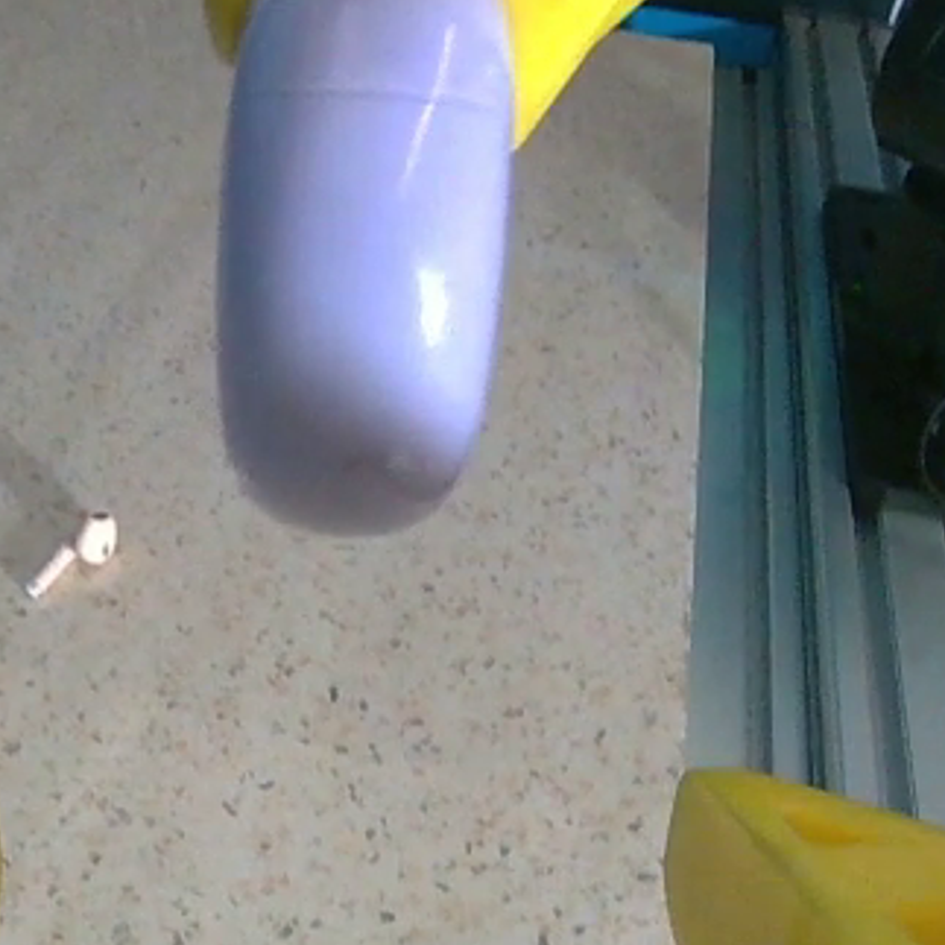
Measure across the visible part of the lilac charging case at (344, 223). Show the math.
True span ≈ 1.8 cm
Edge pixels: (224, 216), (504, 233)
Apparent span = √((504 − 224)² + (233 − 216)²) = 281 px
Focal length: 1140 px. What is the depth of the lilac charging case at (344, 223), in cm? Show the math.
Distance from the camera = focal length × true span / apparent span = 1140 × 1.8 / 281 = 7.3 cm
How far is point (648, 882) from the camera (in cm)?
28.2
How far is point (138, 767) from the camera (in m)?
0.302
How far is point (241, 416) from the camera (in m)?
0.078
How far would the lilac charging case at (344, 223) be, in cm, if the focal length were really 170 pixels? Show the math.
Distance from the camera = focal length × true span / apparent span = 170 × 1.8 / 281 = 1.1 cm
